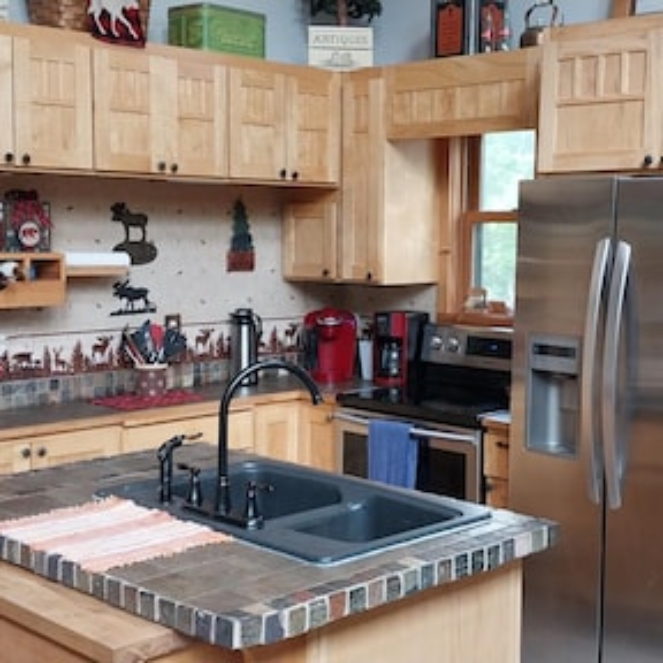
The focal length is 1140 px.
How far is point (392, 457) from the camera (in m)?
4.105
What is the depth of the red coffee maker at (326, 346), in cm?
486.7
